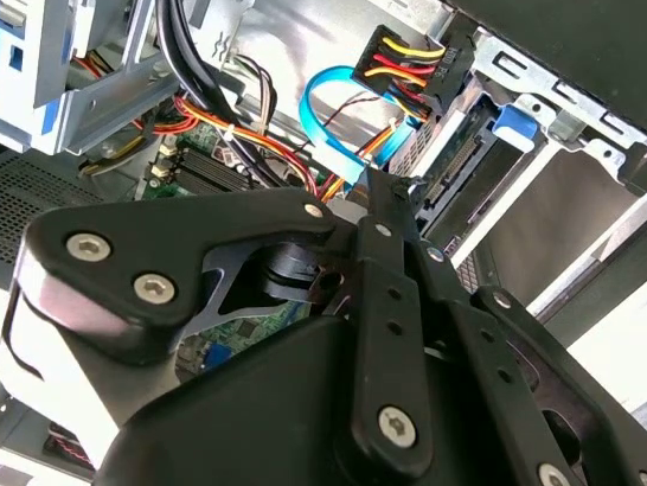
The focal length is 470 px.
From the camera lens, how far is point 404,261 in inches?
4.93

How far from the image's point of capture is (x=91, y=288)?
6.9cm

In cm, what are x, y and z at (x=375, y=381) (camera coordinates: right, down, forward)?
(0.8, 2.0, 7.0)

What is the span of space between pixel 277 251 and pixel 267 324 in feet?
1.167

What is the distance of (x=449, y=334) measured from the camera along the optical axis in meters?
0.097

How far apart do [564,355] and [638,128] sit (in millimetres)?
108

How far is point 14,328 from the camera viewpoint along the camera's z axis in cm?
8.1

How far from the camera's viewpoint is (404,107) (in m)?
0.231

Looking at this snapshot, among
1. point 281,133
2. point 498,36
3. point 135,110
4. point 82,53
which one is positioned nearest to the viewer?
point 498,36

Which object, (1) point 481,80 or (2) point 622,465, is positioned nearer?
(2) point 622,465

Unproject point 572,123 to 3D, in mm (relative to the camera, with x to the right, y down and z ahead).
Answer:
(98, -47, 178)

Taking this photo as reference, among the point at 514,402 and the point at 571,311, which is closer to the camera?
the point at 514,402

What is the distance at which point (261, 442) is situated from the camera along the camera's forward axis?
62 millimetres

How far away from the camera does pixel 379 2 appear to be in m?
0.156

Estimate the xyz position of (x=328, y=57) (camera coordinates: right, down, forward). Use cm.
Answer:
(0.4, -13.2, 33.0)

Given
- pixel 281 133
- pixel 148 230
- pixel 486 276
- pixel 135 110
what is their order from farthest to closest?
pixel 281 133, pixel 486 276, pixel 135 110, pixel 148 230

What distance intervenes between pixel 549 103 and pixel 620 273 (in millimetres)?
79

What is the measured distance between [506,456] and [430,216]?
0.156 meters

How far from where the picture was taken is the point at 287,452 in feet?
0.205

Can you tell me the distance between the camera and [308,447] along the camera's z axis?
0.064 m

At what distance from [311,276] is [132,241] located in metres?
0.048

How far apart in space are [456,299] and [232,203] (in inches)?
2.20

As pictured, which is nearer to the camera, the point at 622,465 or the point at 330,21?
the point at 622,465
